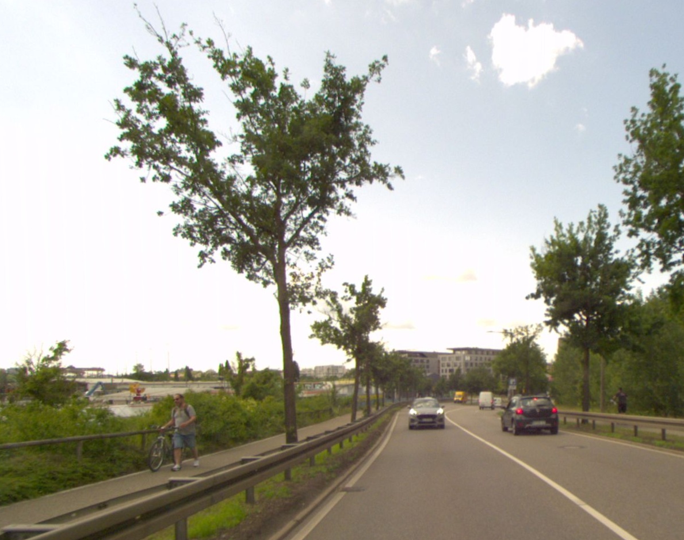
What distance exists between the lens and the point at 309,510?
7.37 meters

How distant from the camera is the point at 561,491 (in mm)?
7697

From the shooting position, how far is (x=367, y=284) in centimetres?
2429

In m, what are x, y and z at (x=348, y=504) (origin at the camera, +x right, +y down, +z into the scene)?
(0.08, 3.69, 7.96)

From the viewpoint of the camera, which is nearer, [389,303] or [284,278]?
[284,278]

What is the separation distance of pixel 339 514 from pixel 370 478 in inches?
127

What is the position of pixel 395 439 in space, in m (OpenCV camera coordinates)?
(2.10, 6.57, 19.99)

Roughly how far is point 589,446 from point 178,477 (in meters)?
11.2

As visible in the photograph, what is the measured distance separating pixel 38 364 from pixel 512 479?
16868 millimetres

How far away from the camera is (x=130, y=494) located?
9.29 meters

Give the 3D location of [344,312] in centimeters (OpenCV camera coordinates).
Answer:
(25, 179, 2285)

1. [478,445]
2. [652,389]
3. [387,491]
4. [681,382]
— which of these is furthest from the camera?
[652,389]

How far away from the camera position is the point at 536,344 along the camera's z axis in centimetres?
3389

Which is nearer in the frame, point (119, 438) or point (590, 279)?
point (119, 438)

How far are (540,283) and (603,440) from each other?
10057 millimetres

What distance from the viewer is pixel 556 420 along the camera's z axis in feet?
54.8

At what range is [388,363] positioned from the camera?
4764 centimetres

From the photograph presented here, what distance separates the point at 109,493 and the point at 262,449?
24.9 ft

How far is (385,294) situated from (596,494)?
16965mm

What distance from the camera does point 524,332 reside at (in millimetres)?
34440

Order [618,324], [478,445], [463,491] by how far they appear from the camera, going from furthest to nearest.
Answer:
1. [618,324]
2. [478,445]
3. [463,491]

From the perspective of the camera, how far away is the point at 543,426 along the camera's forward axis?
1671 centimetres

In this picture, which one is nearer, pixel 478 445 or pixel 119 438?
pixel 119 438
